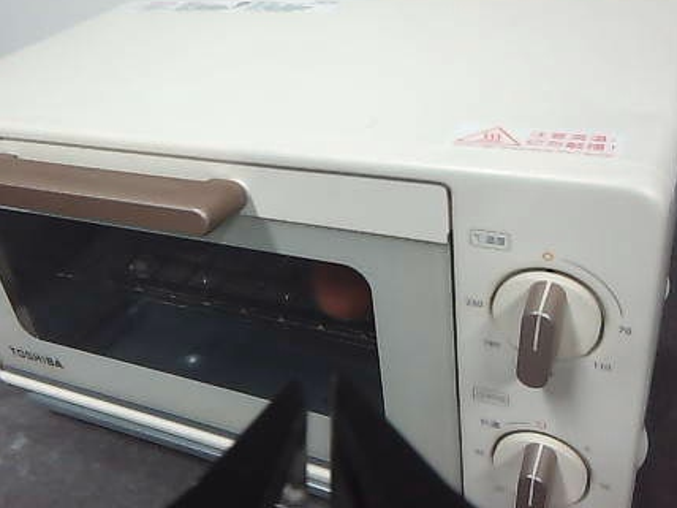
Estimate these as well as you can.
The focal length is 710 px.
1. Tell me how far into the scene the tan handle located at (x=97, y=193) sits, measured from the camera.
27.1 cm
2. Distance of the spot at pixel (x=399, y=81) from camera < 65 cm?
yes
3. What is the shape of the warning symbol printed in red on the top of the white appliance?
A triangle
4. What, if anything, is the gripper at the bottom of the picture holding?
Nothing
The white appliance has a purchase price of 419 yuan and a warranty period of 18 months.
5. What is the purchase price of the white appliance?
The purchase price of the white appliance is 419 yuan.
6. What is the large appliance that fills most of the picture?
Oven
